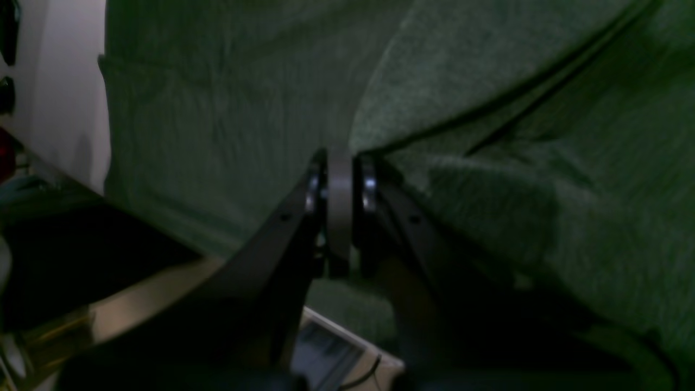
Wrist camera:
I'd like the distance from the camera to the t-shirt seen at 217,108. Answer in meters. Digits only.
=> 0.255
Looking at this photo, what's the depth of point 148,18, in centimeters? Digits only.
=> 27.3
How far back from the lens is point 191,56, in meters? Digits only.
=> 0.257
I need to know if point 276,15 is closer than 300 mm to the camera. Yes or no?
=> Yes.
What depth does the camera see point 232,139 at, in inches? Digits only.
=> 10.0
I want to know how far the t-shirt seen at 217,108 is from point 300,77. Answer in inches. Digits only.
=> 3.6
